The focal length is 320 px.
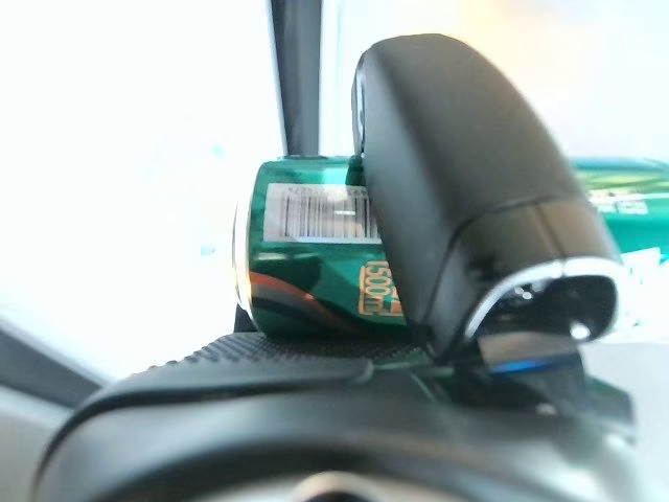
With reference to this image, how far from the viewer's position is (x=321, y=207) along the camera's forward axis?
8.2 cm

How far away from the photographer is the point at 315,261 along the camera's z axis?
0.262 feet

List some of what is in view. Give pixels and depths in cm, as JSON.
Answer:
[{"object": "can", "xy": [313, 273], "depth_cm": 8.0}]
